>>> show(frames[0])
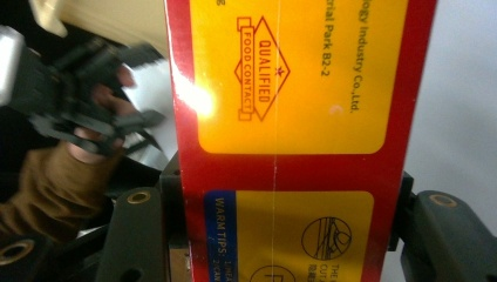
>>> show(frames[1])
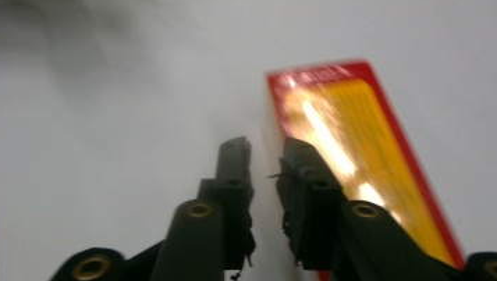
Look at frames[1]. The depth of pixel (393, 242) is 6.2 centimeters.
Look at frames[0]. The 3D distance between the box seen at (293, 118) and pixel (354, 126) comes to 1.5 centimeters.
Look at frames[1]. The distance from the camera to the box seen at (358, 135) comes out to 13.8 centimeters.
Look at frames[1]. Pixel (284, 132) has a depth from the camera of 13.9 centimeters.
